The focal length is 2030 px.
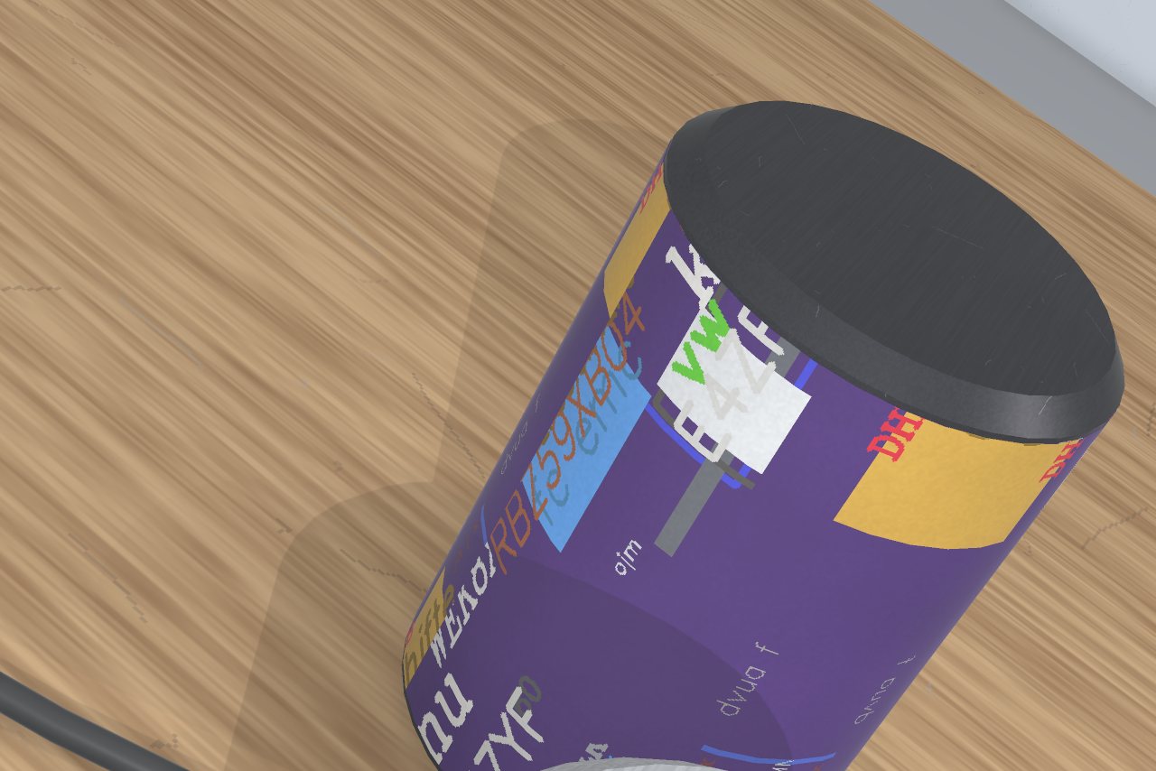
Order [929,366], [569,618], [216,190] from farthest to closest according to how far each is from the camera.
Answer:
[216,190], [569,618], [929,366]

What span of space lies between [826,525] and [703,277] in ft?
0.123

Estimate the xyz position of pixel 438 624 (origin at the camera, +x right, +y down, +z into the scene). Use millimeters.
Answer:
(-22, 38, 323)

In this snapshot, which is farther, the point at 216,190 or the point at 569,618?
the point at 216,190

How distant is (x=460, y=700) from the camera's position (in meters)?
0.315

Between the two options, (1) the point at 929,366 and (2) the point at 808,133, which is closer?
(1) the point at 929,366

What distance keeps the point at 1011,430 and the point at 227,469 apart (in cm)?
15.3

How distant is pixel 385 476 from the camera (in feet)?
1.241

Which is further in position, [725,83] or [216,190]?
[725,83]

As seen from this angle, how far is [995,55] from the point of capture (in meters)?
2.723

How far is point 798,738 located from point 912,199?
8.1cm

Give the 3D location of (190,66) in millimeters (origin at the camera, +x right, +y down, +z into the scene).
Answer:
(-88, -73, 461)

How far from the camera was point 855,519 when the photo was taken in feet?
0.891

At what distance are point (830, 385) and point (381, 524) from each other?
12.8 cm

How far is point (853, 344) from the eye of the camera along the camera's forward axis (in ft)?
0.857

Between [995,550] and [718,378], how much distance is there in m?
0.050

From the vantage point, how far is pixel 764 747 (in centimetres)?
29.8

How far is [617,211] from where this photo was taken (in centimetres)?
49.4

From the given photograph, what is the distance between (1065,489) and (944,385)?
23.2 centimetres

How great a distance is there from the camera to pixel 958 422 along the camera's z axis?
0.262m

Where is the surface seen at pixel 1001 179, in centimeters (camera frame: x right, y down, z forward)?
(12.7, -6.2, 60.9)

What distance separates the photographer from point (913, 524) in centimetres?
27.3

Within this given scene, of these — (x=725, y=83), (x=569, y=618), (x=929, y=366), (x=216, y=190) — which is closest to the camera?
(x=929, y=366)
